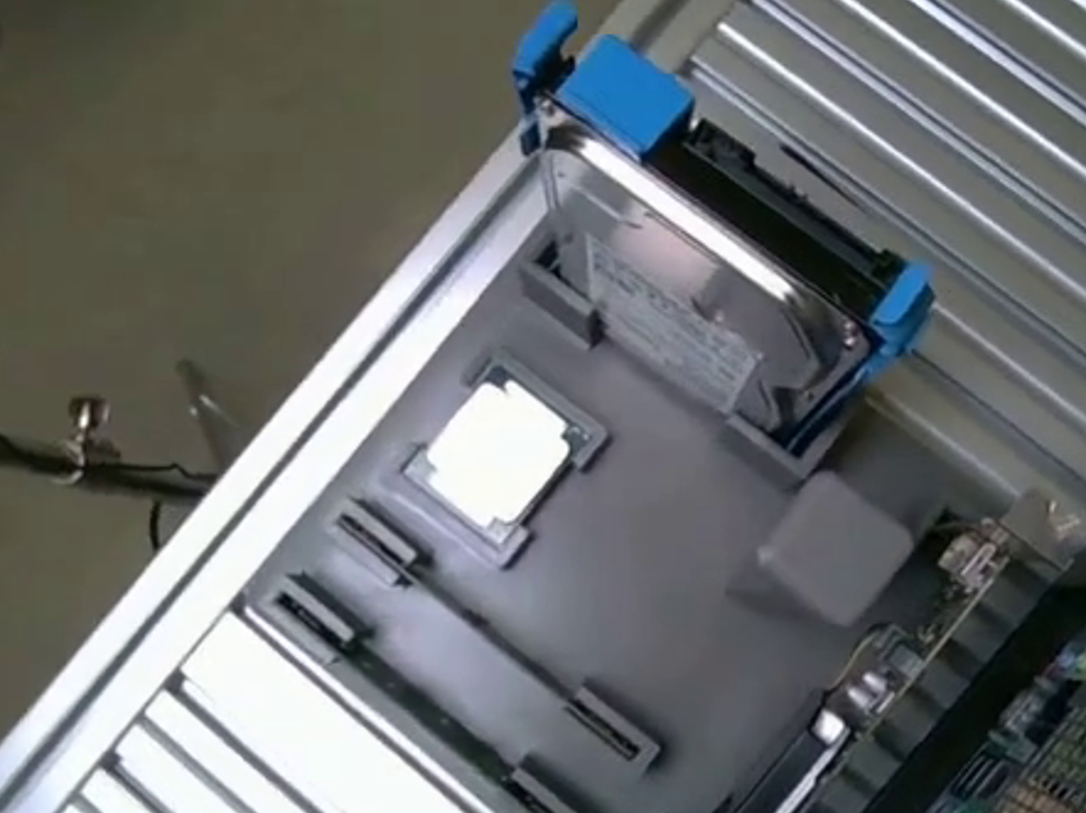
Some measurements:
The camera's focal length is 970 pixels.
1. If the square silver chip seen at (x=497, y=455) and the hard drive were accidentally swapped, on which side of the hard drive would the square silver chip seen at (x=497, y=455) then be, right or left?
right
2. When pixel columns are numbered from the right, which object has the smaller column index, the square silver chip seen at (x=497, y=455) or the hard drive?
the hard drive
